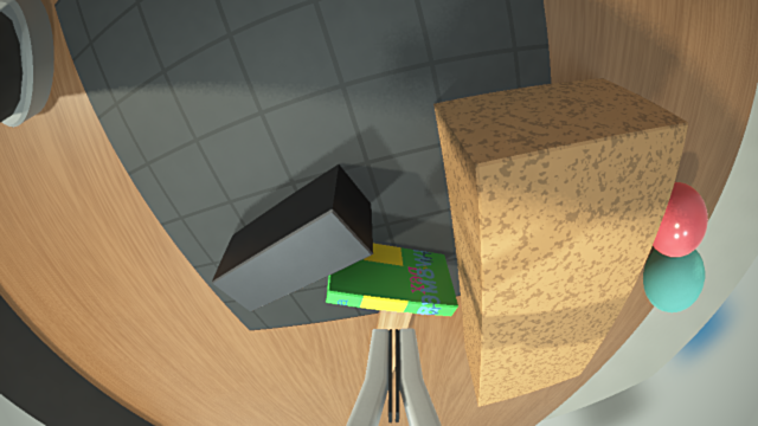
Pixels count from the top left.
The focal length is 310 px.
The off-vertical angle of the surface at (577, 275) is 90°.
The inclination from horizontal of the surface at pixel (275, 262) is 0°.
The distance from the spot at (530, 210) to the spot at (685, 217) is 15.5 centimetres.
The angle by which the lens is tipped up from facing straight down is 36°.
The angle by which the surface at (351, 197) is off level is 90°.
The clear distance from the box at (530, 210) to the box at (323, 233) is 4.2 centimetres.
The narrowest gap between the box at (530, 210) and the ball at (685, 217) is 4.8 centimetres.
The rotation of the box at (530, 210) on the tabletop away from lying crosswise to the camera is 76°.
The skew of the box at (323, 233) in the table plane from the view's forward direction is 61°.
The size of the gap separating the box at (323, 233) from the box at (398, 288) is 0.7 centimetres.
